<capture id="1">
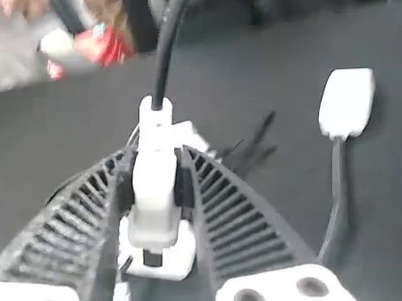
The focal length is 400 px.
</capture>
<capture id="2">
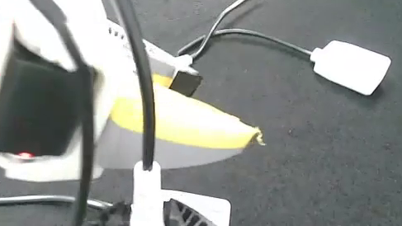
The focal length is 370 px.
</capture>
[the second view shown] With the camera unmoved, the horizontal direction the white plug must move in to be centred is left.
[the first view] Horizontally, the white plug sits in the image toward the right.
